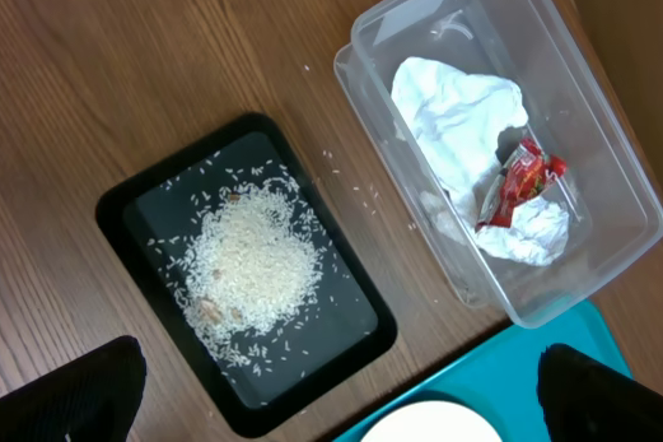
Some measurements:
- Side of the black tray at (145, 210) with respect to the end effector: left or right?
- It's left for the black tray at (145, 210).
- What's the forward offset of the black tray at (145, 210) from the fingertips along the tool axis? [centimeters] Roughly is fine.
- 30 cm in the pointing direction.
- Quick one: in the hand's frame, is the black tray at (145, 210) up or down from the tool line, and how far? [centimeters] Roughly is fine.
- You'd move 10 cm down.
